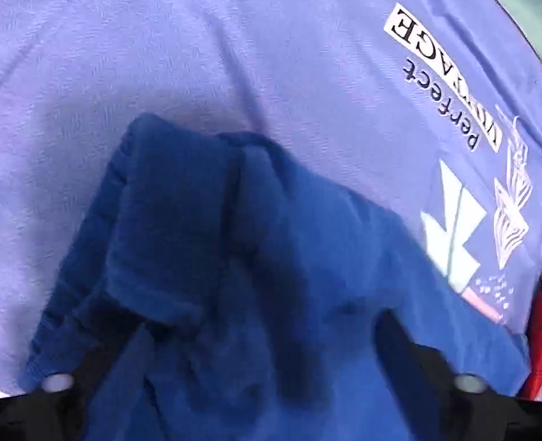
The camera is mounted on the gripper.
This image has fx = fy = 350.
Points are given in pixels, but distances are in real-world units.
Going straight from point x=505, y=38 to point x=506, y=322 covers 0.37 m.
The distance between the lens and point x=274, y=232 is 0.11 m.
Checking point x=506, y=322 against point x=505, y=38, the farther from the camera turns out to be point x=505, y=38.
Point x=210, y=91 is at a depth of 0.16 m.
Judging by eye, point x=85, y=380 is 0.07 m from the camera.
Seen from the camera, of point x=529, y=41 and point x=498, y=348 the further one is point x=529, y=41.
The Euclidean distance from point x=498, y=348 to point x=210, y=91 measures 0.27 m.
